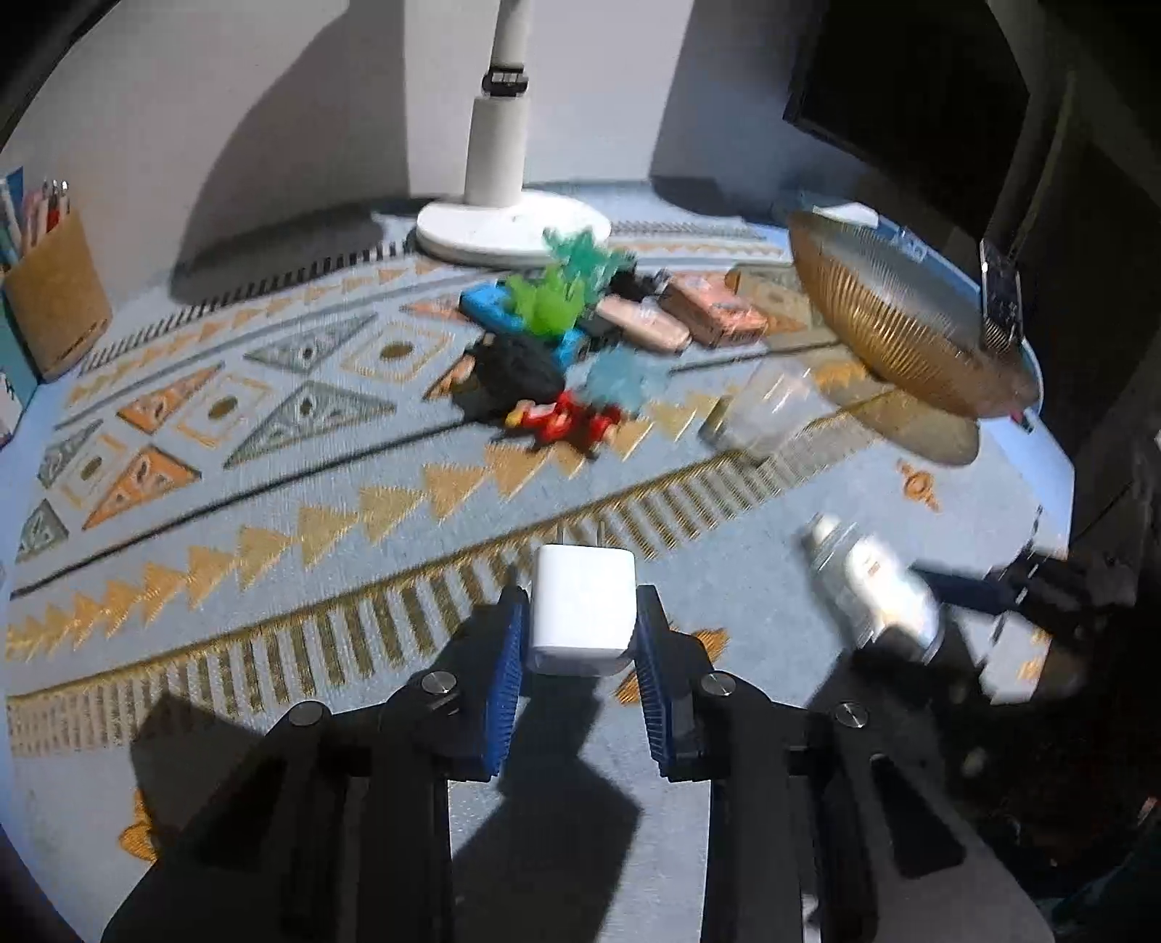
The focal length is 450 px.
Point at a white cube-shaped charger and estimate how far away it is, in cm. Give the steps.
Position in the image: (581, 610)
Edge pixels: (530, 607), (636, 614)
Size in pixels = sqrt((636 - 530)^2 + (614 - 607)^2) = 106 px
Actual size: about 2.6 cm
Depth = focal length * actual size / size in pixels = 450 * 2.6 / 106 = 11.0 cm
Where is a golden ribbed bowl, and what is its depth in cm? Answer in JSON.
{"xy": [893, 327], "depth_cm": 21.1}
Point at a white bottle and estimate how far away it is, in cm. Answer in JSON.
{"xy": [871, 595], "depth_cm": 14.3}
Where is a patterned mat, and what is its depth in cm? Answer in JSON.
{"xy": [291, 523], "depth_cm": 14.5}
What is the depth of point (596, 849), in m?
0.10
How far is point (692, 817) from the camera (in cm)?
10.4
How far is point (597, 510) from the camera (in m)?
0.17
